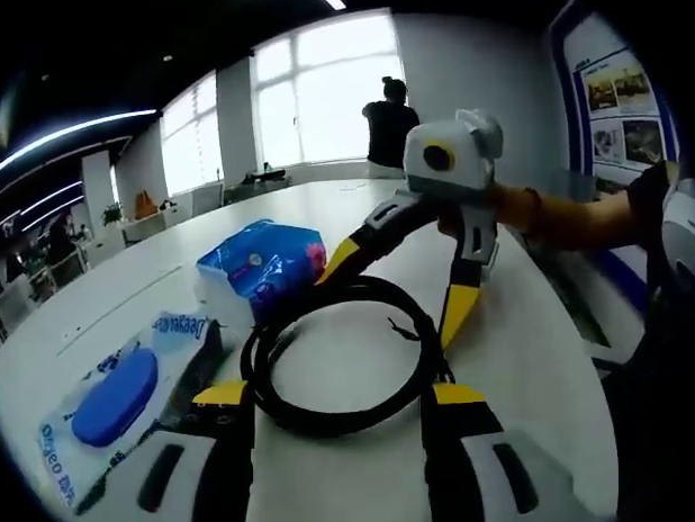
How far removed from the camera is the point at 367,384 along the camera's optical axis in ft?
0.443

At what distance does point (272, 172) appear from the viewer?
228.8cm

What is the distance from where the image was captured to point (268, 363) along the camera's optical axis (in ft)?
0.472

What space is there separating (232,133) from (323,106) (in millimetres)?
1361

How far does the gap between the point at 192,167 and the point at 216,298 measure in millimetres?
4089

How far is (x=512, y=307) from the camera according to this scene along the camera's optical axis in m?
0.186

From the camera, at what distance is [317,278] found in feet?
0.902

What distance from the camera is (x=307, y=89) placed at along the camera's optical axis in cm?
210.3

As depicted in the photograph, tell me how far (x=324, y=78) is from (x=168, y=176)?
11.439 ft

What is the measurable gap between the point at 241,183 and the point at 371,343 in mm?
2811

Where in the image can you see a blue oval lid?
(114, 383)

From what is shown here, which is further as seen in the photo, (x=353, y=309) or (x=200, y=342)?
(x=353, y=309)

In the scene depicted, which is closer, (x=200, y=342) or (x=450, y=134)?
(x=200, y=342)

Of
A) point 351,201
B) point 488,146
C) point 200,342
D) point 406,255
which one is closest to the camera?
point 200,342

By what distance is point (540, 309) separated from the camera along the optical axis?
17.4cm

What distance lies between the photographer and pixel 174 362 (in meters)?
0.125

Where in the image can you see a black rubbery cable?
[343,358]

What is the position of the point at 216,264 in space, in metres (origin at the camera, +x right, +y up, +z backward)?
(-0.117, -0.002, -0.192)

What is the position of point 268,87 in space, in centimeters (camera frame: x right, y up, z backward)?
(-95.2, 215.6, -225.3)

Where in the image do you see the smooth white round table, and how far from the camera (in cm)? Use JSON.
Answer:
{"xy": [527, 326], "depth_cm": 15.8}
